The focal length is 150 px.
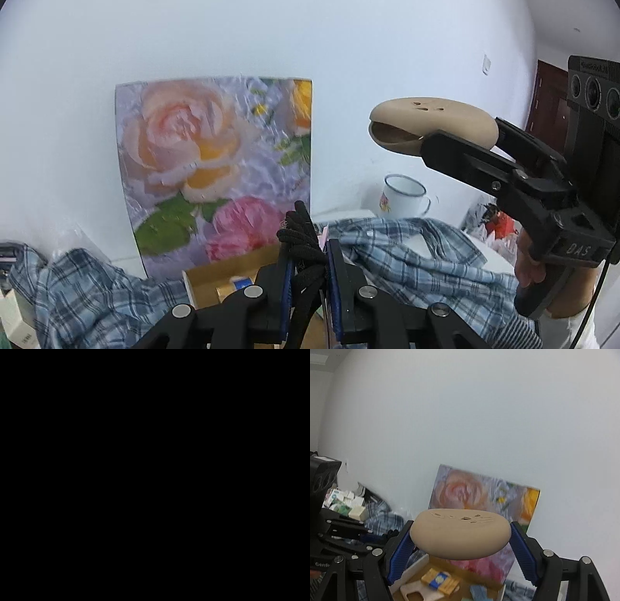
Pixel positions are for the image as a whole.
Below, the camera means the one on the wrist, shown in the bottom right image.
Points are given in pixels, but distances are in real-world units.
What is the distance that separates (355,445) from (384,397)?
0.37 meters

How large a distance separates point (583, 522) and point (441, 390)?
60.3 centimetres

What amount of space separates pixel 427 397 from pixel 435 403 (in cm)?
5.0

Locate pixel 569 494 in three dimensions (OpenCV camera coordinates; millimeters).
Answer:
(273, 46, 310)

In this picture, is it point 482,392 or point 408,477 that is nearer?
point 482,392

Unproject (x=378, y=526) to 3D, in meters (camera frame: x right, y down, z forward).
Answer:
(-0.283, 0.166, 0.400)

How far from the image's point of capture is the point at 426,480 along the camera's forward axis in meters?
0.48

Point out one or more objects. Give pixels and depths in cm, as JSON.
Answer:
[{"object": "yellow-blue packet", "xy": [441, 581], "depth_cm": 28.7}, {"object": "beige phone case", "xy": [418, 595], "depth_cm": 24.7}, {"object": "blue sponge", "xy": [480, 598], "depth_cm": 24.1}]

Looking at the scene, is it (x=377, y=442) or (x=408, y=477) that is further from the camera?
(x=377, y=442)

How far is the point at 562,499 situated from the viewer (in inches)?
12.53

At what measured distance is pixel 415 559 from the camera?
36.3cm

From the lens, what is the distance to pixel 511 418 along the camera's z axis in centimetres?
36.3

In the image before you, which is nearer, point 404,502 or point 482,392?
point 482,392

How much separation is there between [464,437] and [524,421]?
0.18 meters

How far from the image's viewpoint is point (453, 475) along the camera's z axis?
418 millimetres

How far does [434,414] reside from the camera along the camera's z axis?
1.510ft

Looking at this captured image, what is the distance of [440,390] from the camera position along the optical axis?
448mm

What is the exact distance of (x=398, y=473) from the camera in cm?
54.3
